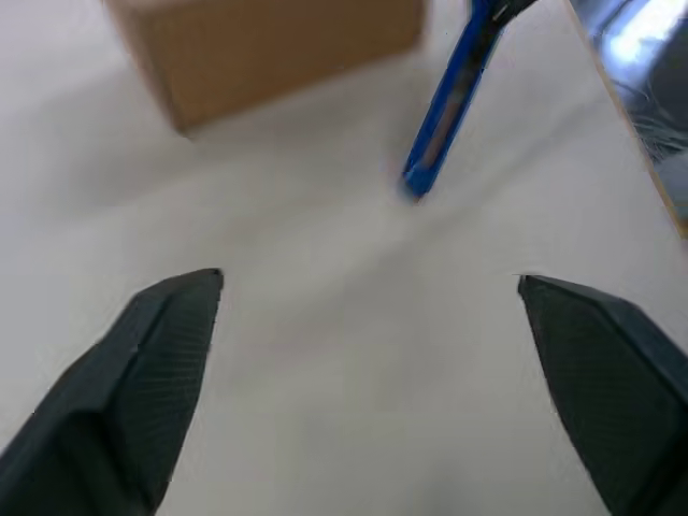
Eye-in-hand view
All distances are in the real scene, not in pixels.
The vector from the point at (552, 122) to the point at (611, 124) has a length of 1.1 in.
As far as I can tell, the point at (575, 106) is 8.3 in from the camera.
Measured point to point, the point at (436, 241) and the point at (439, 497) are 3.7 in apart.
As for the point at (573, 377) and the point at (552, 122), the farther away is the point at (552, 122).
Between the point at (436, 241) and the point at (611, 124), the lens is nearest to the point at (436, 241).
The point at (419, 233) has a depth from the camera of 6.6 in.
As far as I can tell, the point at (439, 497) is 3.8 in from the camera.
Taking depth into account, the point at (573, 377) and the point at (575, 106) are 7.1 in apart.
